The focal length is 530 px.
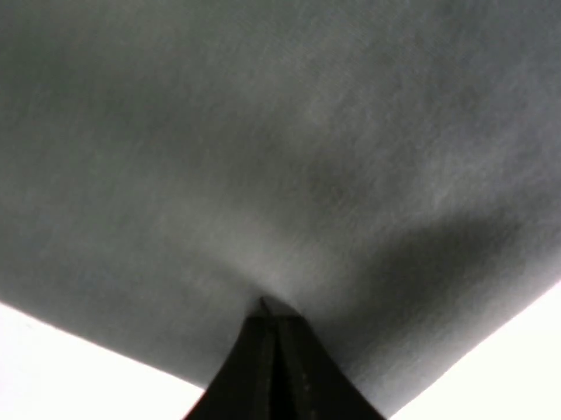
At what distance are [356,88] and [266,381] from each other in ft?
0.18

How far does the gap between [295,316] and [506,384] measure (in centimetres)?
6.6

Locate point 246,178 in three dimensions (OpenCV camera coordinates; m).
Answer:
(-0.007, -0.007, 0.111)

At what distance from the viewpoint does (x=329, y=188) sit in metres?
0.11

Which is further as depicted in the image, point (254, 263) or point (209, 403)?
point (254, 263)

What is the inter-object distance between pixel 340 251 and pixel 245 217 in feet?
0.07

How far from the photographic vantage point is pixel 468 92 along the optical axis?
102mm

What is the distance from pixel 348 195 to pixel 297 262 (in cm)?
1.9

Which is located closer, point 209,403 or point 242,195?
point 209,403

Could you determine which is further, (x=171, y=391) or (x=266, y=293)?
(x=171, y=391)

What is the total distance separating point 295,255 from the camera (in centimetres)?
11.7

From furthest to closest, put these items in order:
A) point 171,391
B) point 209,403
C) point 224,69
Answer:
point 171,391 → point 224,69 → point 209,403

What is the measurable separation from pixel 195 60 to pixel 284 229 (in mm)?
40

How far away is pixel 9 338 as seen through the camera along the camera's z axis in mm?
155

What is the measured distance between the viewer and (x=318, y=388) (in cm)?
8.4

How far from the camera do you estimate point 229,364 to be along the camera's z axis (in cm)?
9.2

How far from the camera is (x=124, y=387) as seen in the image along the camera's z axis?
6.19 inches

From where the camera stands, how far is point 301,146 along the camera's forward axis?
10.8 cm

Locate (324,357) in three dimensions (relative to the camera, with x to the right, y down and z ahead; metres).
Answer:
(0.008, 0.027, 0.095)

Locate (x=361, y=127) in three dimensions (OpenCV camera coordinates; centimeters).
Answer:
(1.6, -1.6, 10.6)

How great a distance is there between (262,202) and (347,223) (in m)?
0.02

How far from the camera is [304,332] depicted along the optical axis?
10.5 cm

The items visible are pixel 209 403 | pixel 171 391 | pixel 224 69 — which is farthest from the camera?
pixel 171 391
